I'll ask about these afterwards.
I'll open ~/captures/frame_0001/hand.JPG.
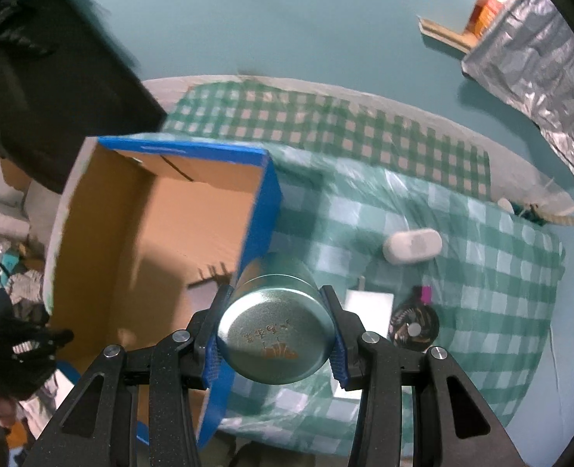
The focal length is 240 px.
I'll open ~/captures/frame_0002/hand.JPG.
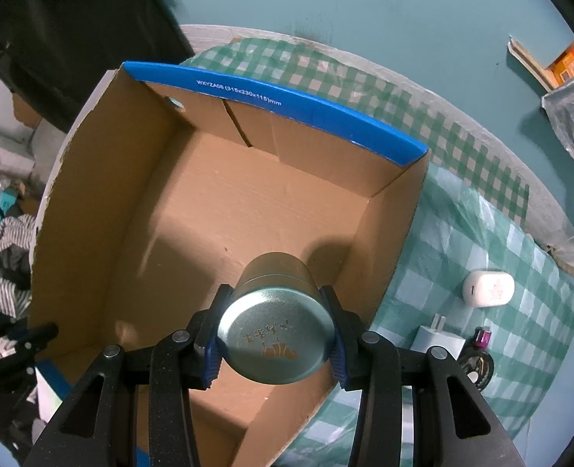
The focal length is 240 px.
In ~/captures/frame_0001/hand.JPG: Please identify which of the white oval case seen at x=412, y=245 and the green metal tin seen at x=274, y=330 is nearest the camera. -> the green metal tin
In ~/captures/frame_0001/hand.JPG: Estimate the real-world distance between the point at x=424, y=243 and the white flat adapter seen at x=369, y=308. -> 97 mm
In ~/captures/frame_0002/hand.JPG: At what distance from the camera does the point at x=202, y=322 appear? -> 85 mm
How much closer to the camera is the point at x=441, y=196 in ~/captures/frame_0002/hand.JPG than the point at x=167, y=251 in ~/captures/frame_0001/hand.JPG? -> 83 mm
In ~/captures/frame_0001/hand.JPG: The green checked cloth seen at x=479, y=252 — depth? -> 250 mm
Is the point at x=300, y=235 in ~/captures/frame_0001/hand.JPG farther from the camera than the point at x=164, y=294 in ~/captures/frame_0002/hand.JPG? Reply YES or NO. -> YES
